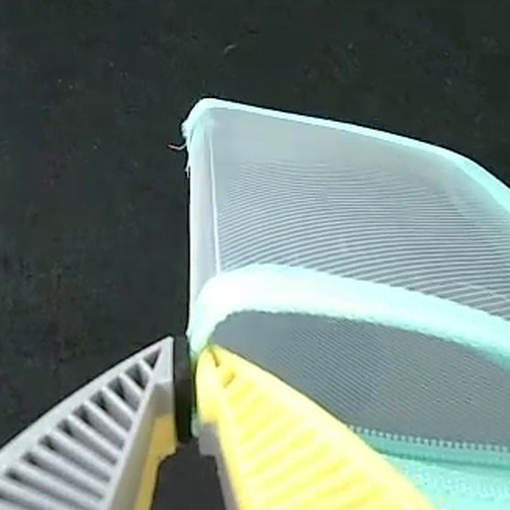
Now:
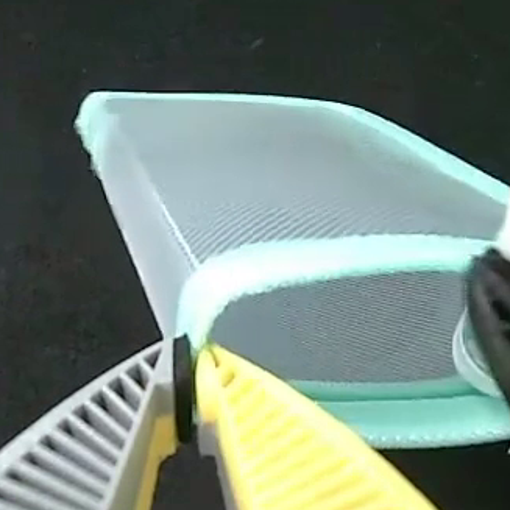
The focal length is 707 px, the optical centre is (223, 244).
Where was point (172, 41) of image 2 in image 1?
[146, 49]
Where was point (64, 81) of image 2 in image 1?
[41, 92]
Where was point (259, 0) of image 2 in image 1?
[232, 7]
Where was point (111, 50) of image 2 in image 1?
[86, 60]
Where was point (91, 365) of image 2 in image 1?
[74, 374]
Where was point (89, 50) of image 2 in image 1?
[64, 61]
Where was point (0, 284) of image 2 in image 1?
out of view
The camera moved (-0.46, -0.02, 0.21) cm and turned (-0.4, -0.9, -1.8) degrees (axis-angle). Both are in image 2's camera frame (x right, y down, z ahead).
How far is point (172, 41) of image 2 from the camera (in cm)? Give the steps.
Same point in image 1: (146, 49)
Lens distortion: small
With the camera's turn undone = (146, 49) rotated by (0.4, 0.9, 1.8) degrees = (163, 42)
Parallax in x = 163 − 172 = -9 px, too small to triangulate
Depth ≈ 35.8 cm
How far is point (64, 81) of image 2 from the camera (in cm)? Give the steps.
Same point in image 1: (41, 92)
Lens distortion: small
With the camera's turn undone = (41, 92) rotated by (0.4, 0.9, 1.8) degrees = (57, 82)
Parallax in x = 57 − 64 = -7 px, too small to triangulate
Depth ≈ 34.6 cm
